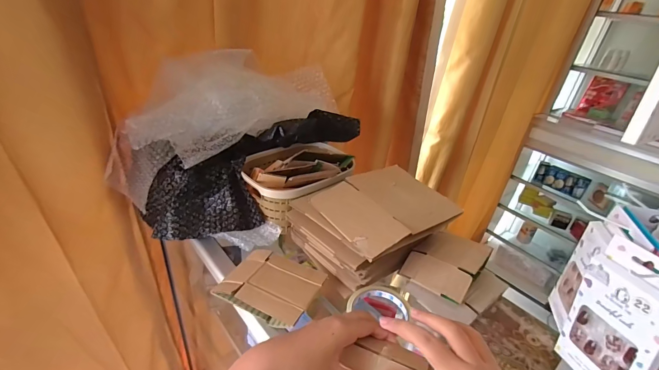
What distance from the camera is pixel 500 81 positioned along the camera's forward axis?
1.23 m

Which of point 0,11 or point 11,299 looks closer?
point 0,11

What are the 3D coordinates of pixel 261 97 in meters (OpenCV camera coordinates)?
(-0.145, -0.186, 0.682)

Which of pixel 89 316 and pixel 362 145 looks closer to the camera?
pixel 89 316

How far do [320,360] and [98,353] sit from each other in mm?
639

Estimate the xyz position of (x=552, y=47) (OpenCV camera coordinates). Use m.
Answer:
(0.898, -0.555, 1.302)

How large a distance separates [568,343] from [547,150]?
1.62 meters

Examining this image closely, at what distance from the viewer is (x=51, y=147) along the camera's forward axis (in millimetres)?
532

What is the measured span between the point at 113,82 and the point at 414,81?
73.1 centimetres

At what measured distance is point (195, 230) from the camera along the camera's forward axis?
1.839 ft

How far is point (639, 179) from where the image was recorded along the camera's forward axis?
1351 mm

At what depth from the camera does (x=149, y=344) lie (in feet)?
2.90

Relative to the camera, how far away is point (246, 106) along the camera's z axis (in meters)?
0.65

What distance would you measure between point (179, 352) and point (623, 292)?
3.755 ft

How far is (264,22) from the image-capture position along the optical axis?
75.7cm

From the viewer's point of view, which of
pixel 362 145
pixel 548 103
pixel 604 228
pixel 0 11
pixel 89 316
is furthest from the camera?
pixel 548 103

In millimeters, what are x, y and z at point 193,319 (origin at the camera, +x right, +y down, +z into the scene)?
(-447, 443, 1062)

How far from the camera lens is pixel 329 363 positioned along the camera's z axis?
0.32 meters

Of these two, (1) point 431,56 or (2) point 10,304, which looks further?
(1) point 431,56

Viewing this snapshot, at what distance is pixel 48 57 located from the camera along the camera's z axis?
0.48m

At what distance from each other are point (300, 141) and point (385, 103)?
1.173 ft

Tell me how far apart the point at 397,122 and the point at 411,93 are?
101mm

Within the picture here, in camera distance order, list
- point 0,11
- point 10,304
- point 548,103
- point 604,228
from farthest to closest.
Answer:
point 548,103 → point 10,304 → point 0,11 → point 604,228
